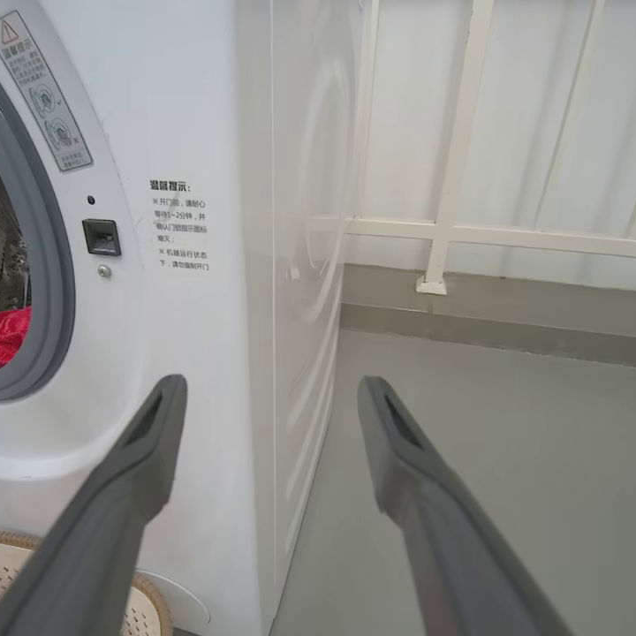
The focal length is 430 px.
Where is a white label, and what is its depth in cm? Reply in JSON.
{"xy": [182, 217], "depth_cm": 23.4}
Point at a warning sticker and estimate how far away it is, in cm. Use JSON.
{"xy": [9, 34], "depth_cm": 23.0}
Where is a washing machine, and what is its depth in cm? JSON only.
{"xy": [142, 147], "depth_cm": 22.0}
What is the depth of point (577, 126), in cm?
101.5
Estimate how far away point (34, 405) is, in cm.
39.6
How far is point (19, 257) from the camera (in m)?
0.73
